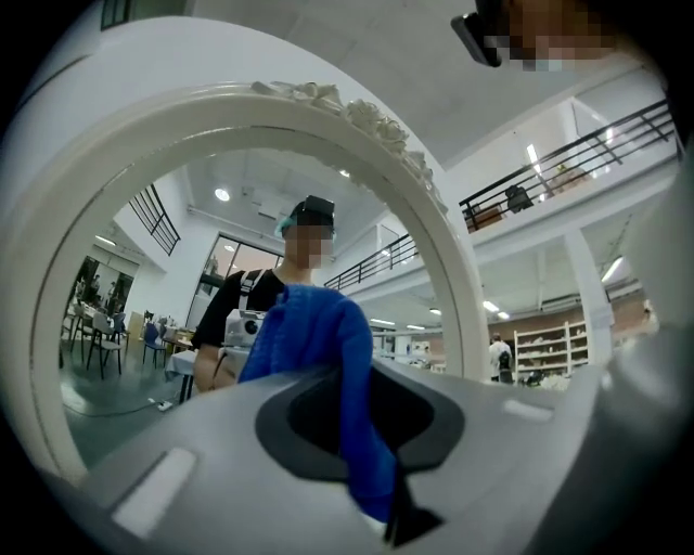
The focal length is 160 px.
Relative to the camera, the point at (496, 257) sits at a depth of one hundred eighty-two centimetres.
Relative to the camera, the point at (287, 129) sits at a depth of fourteen centimetres.
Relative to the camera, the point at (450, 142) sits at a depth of two hundred fifty-three centimetres.
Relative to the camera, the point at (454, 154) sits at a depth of two hundred seventy-three centimetres.
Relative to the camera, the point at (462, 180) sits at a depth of two hundred ninety-four centimetres.
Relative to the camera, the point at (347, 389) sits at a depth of nine centimetres.
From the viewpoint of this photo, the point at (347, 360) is ten centimetres away.
